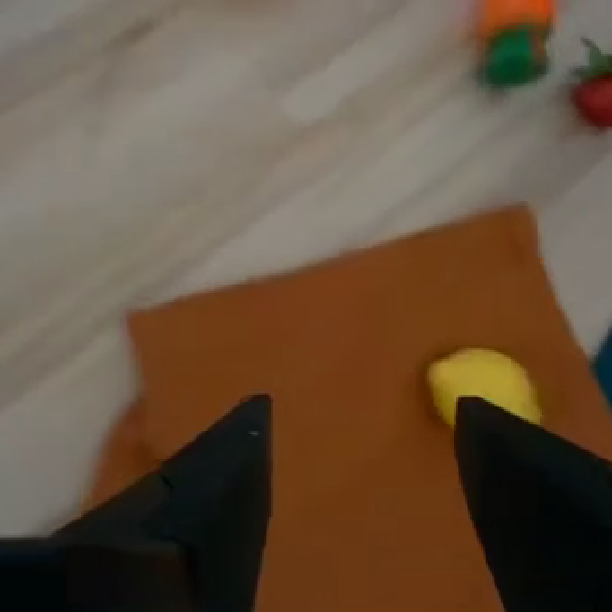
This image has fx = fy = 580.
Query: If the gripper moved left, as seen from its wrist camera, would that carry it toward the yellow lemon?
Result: no
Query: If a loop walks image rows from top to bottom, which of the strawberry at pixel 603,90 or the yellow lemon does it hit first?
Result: the strawberry
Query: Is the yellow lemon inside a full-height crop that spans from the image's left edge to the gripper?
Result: no
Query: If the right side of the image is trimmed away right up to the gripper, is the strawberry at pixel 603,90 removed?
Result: yes
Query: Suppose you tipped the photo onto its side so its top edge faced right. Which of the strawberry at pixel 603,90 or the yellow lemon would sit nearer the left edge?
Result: the yellow lemon
